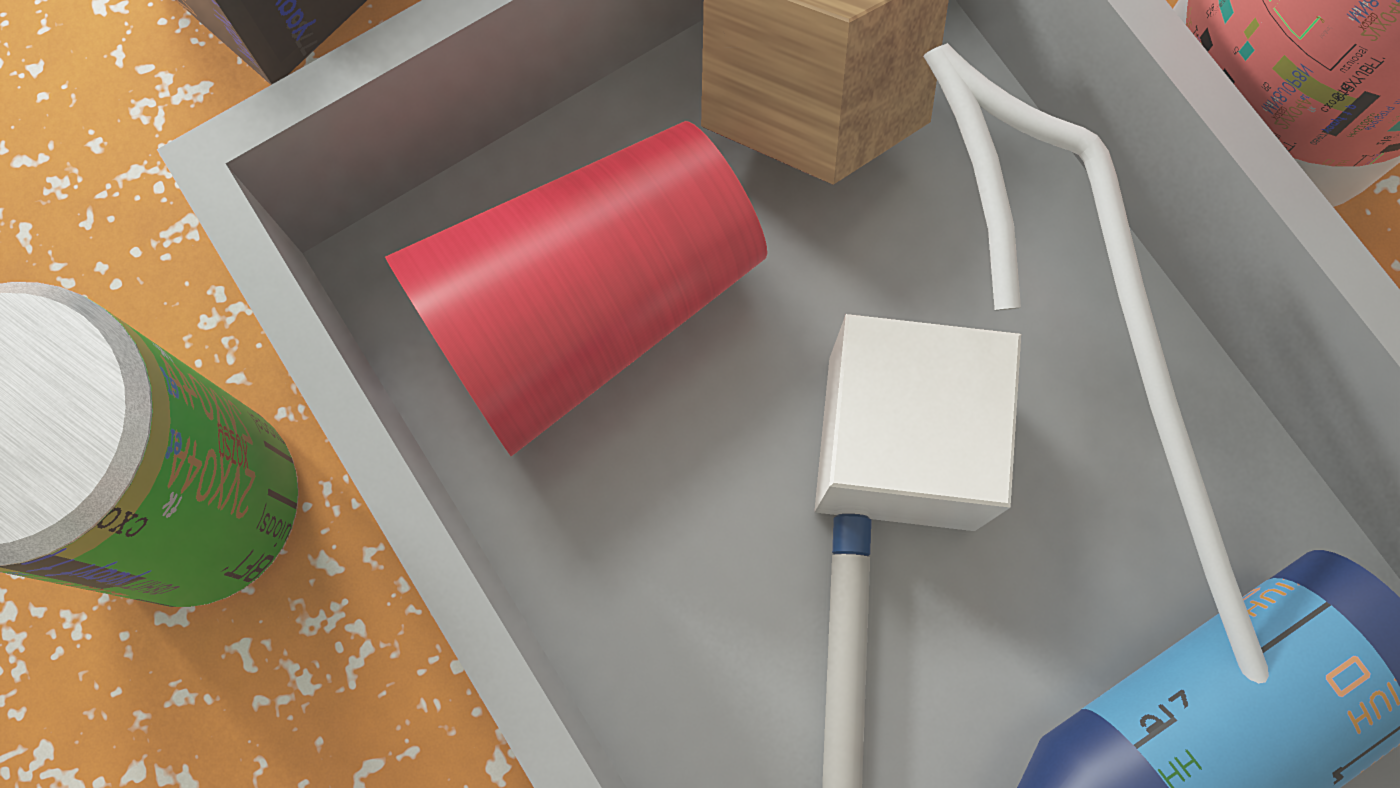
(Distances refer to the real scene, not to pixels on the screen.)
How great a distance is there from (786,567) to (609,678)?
6.3 cm

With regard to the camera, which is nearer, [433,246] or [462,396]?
[433,246]

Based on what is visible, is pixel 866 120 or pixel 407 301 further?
pixel 407 301

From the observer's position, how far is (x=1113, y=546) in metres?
0.407

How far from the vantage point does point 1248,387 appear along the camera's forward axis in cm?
41.9

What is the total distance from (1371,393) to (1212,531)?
2.55 inches

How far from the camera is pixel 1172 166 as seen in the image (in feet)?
1.276

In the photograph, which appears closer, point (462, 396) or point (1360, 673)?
point (1360, 673)

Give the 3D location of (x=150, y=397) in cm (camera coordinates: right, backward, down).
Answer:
(-12.5, -30.0, 0.1)

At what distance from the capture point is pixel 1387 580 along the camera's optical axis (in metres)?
0.404

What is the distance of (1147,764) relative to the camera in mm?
341

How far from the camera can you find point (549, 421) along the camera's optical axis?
1.244ft

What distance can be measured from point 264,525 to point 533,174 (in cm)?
14.2

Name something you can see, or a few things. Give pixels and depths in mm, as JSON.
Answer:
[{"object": "cup", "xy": [581, 276], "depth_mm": 362}]

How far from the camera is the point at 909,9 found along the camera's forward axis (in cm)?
37.8

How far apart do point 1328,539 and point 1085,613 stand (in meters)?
0.080

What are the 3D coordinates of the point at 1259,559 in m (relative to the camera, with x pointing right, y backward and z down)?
(0.173, -0.406, 0.051)

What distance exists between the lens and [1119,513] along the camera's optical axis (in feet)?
1.342
